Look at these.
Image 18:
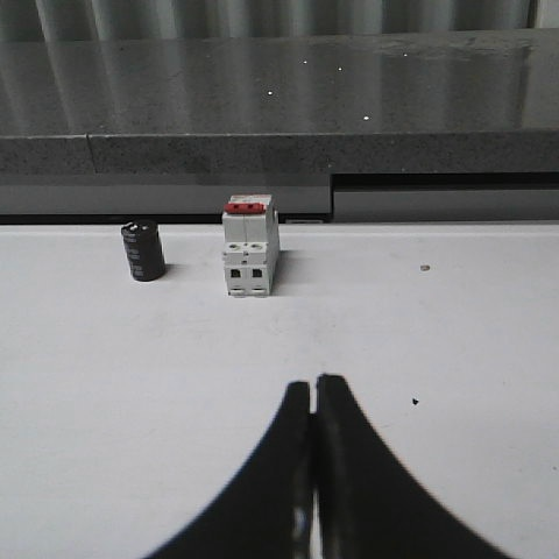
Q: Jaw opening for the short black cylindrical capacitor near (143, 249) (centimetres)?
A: 2.8
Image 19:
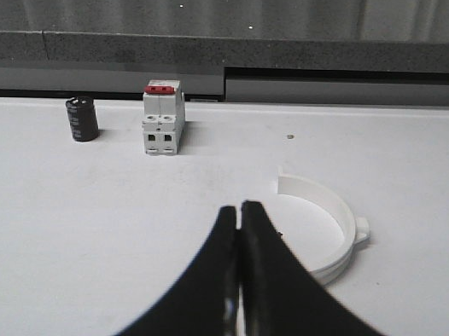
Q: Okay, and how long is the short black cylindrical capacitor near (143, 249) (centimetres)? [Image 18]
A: 5.3
